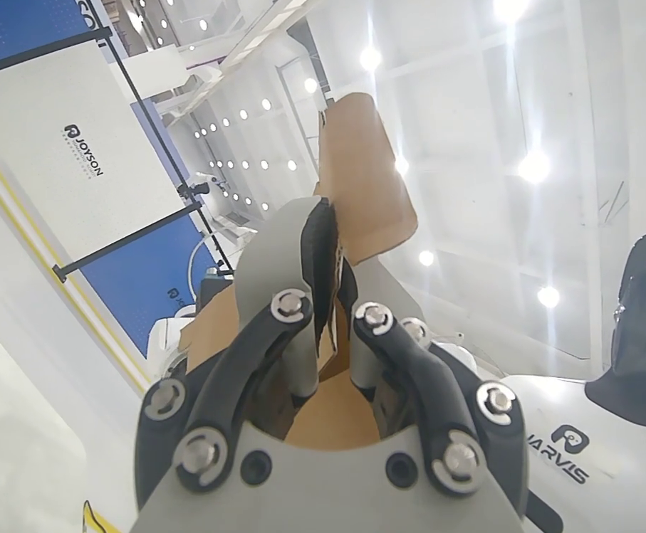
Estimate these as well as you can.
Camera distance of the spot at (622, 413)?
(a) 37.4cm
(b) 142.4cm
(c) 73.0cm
a
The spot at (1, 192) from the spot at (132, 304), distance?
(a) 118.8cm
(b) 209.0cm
a
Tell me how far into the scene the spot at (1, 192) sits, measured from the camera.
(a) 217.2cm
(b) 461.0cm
a
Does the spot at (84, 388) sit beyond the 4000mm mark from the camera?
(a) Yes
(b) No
b
